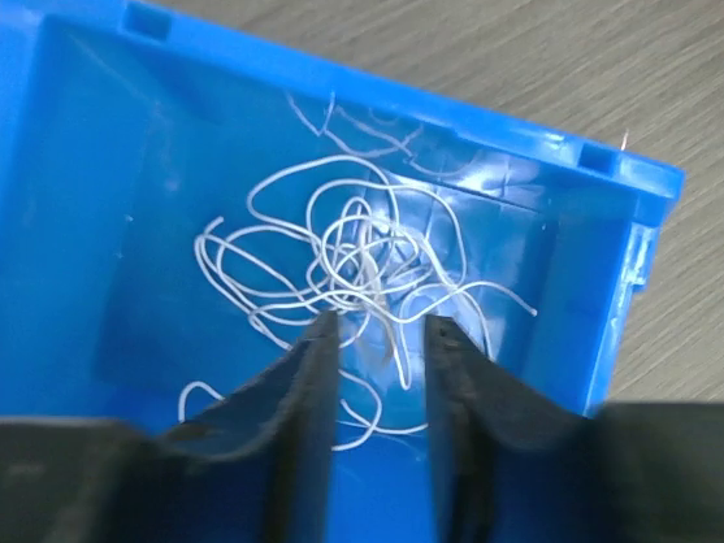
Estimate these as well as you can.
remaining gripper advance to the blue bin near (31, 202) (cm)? Around 3.4 centimetres to go.
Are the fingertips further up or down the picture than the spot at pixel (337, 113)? In the picture, the fingertips appear further down.
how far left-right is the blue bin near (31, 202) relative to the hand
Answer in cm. Maybe 10.4 centimetres to the left.
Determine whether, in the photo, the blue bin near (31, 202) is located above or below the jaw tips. In the photo, the blue bin near (31, 202) is above the jaw tips.
